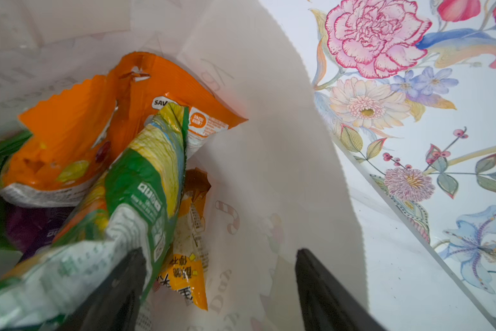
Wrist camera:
fingertips to the orange packet at column 75, row 136, forward component along the gripper's pointing direction only, in inches? Reply in plain English.
=> Something like 1.6 in.
In the wrist camera, up or down from the end effector centerline, how far is the orange packet at column 75, row 136, in inches? Reply in plain English.
=> It's 1.5 in up.
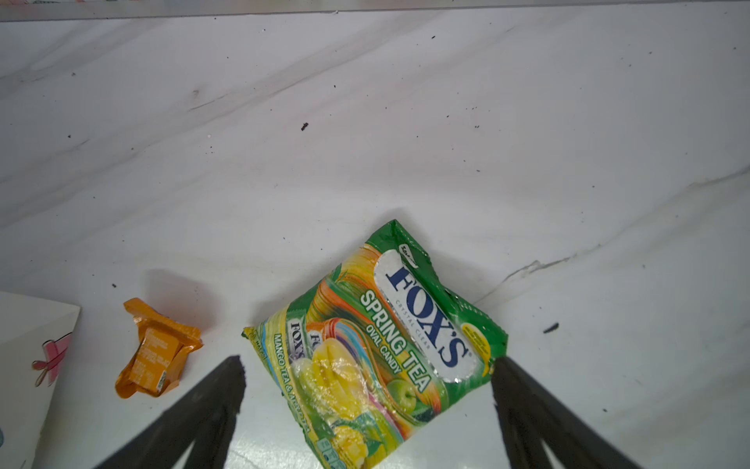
fingertips to the green packet at column 377, row 345, forward component along the gripper's pointing direction only, in inches? Reply in plain English.
=> Something like 2.6 in.
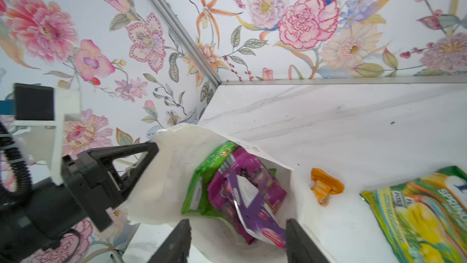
fingertips to the small orange sachet, forward component along the gripper's pointing direction only, in inches? Reply in plain English.
=> Something like 8.8 in.
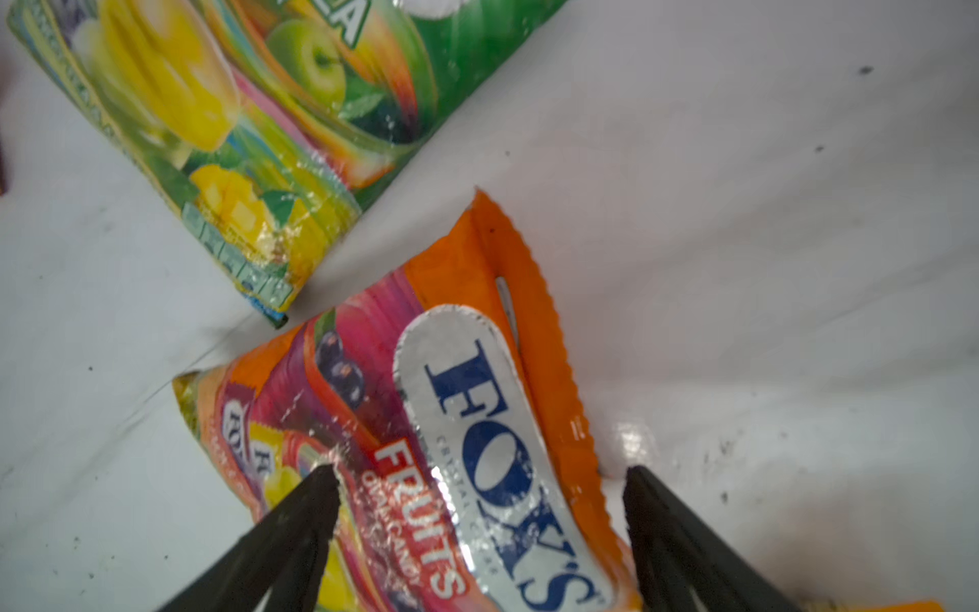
fingertips to the green packet at column 238, row 106, forward component along the gripper's pointing direction only, in inches? Reply in plain English.
=> Something like 1.9 in.
